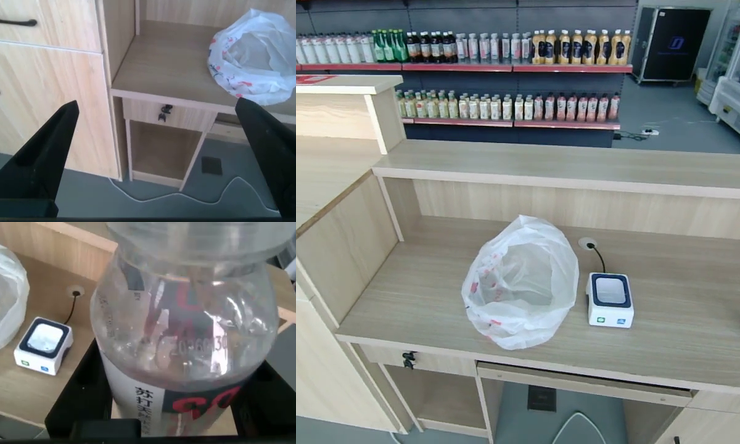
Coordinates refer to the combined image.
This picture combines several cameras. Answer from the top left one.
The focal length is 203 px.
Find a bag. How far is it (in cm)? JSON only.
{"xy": [261, 55], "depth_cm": 68.3}
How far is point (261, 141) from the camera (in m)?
0.103
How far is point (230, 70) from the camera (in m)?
0.543
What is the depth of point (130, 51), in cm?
70.8
